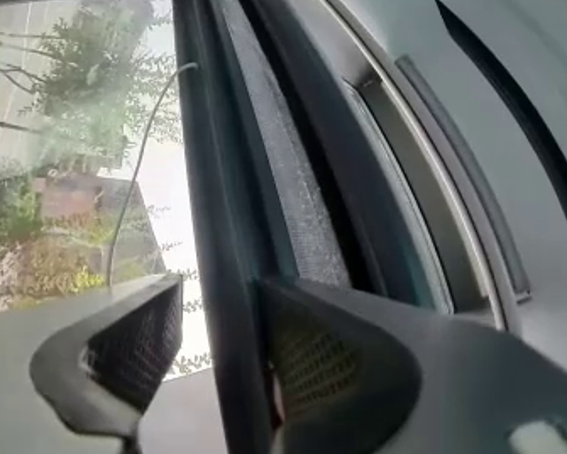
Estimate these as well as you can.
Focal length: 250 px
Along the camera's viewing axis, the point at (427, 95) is 0.68m out.
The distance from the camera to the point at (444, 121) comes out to 0.67m.
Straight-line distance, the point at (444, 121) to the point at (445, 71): 0.17m.
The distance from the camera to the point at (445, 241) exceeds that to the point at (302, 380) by 0.64m.
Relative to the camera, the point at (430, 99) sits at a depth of 0.68m.
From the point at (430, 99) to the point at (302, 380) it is 0.84m.
